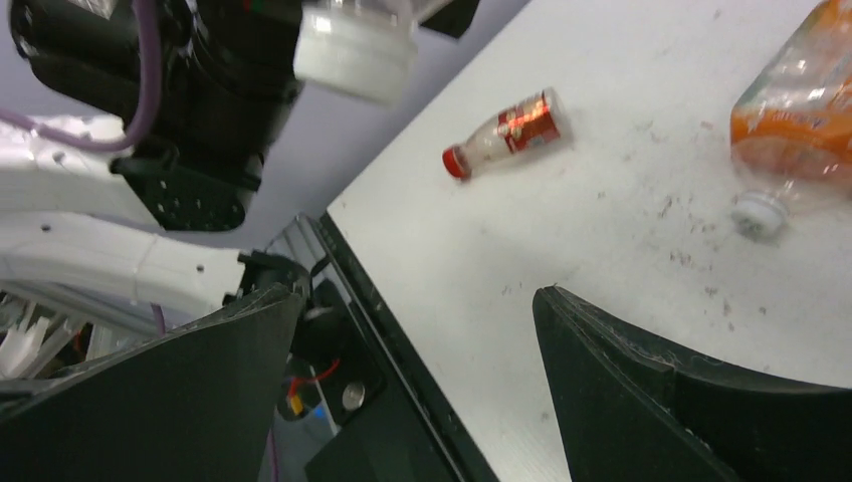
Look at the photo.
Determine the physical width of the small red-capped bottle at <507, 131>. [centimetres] 4.8 centimetres
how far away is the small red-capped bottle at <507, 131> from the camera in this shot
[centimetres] 47.8 centimetres
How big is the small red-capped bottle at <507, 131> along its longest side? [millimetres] 144 millimetres
